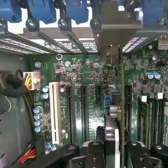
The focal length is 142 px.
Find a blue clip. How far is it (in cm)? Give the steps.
Location: (75, 9)
Edge pixels: (66, 12), (88, 12)
Apparent size = 88 - 66 = 22 px
True size: about 1.2 cm
Distance = focal length * true size / apparent size = 142 * 1.2 / 22 = 7.7 cm
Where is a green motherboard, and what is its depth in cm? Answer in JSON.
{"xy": [86, 71], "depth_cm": 19.8}
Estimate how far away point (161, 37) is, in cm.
17.8
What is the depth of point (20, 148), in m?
0.182
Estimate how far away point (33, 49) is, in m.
0.150
